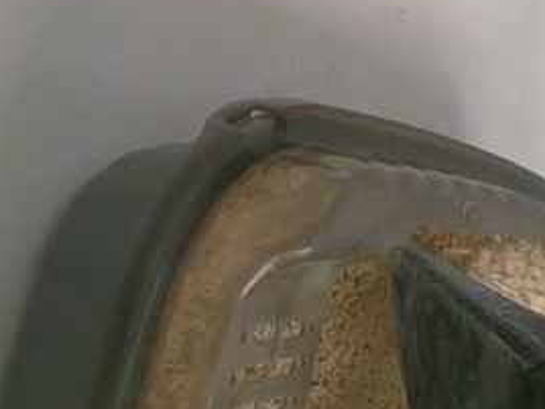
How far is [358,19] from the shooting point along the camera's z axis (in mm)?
342

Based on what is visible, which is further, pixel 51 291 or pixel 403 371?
pixel 51 291

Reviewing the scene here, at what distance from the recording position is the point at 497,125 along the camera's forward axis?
1.591ft

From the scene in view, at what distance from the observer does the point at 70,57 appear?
0.220m

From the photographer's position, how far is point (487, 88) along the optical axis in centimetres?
46.5

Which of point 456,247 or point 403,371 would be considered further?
point 456,247

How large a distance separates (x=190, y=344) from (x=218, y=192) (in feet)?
0.116

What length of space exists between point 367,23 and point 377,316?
127 millimetres

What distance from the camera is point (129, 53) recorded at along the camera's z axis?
23.8 cm

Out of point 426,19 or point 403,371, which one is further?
point 426,19

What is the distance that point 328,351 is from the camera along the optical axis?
33.5cm

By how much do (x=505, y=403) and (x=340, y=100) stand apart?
0.247 meters

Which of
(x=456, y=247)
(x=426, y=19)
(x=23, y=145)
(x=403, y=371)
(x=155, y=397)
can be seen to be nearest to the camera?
(x=403, y=371)

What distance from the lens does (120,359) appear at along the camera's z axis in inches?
6.79

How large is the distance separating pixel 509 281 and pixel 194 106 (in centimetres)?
13.0

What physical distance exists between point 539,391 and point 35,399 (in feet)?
0.497

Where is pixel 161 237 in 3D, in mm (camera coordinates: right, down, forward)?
(-25, 7, 177)

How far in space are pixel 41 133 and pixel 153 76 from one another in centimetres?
4.7

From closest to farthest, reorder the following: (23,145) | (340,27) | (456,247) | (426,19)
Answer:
(23,145) → (456,247) → (340,27) → (426,19)

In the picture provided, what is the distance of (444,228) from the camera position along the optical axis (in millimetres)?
252

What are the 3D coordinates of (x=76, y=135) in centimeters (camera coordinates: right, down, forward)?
(-5.7, -2.0, 22.6)

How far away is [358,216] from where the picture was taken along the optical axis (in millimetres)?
208

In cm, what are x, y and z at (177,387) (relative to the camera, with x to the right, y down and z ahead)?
(-2.1, 4.0, 17.6)
